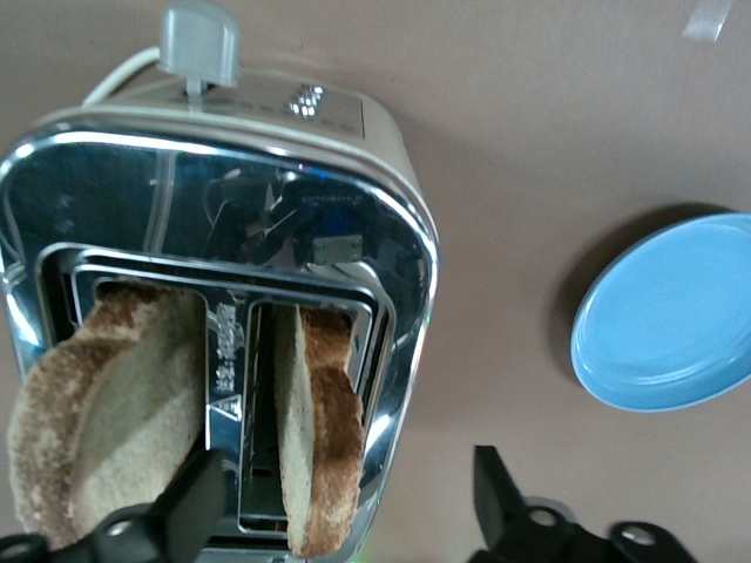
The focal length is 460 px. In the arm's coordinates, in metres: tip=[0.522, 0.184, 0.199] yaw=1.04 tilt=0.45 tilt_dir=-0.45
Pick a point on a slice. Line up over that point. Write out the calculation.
Slice: pixel (319, 409)
Spot straight below the gripper: (350, 458)
Gap right in the image ≈ -0.008 m
Gap up in the image ≈ 0.028 m
Image right, in the arm's axes = (cos(yaw), sin(yaw)) = (cos(1.04), sin(1.04)) = (0.506, 0.862)
Image up, in the arm's axes = (-sin(yaw), cos(yaw)) = (-0.862, 0.506)
Move = gap right × image right + gap up × image up = -0.008 × (0.506, 0.862) + 0.028 × (-0.862, 0.506) = (-0.028, 0.007) m
Target = tip + move = (0.522, 0.184) + (-0.028, 0.007) = (0.494, 0.191) m
Length of the move = √((-0.028)² + 0.007²) = 0.029 m
Lined up before the move (within 0.02 m)? 0.029 ≥ 0.02, so no
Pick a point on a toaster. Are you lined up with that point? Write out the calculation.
Toaster: pixel (264, 194)
Spot straight below the gripper: (350, 458)
Gap right in the image ≈ -0.022 m
Gap up in the image ≈ 0.090 m
Image right, in the arm's axes = (cos(yaw), sin(yaw)) = (cos(1.04), sin(1.04)) = (0.506, 0.862)
Image up, in the arm's axes = (-sin(yaw), cos(yaw)) = (-0.862, 0.506)
Move = gap right × image right + gap up × image up = -0.022 × (0.506, 0.862) + 0.090 × (-0.862, 0.506) = (-0.089, 0.027) m
Target = tip + move = (0.522, 0.184) + (-0.089, 0.027) = (0.433, 0.211) m
Length of the move = √((-0.089)² + 0.027²) = 0.093 m
Lined up (within 0.02 m)? 0.093 ≥ 0.02, so no
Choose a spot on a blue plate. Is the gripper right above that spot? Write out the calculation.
Blue plate: pixel (661, 339)
Spot straight below the gripper: (350, 458)
Gap right in the image ≈ 0.271 m
Gap up in the image ≈ -0.117 m, after correcting for the viewing angle (in raw pixels, the point is above the landing spot)
Image right, in the arm's axes = (cos(yaw), sin(yaw)) = (cos(1.04), sin(1.04)) = (0.506, 0.862)
Image up, in the arm's axes = (-sin(yaw), cos(yaw)) = (-0.862, 0.506)
Move = gap right × image right + gap up × image up = 0.271 × (0.506, 0.862) + (-0.117) × (-0.862, 0.506) = (0.238, 0.174) m
Target = tip + move = (0.522, 0.184) + (0.238, 0.174) = (0.760, 0.358) m
Length of the move = √(0.238² + 0.174²) = 0.295 m
Lined up (within 0.02 m)? 0.295 ≥ 0.02, so no
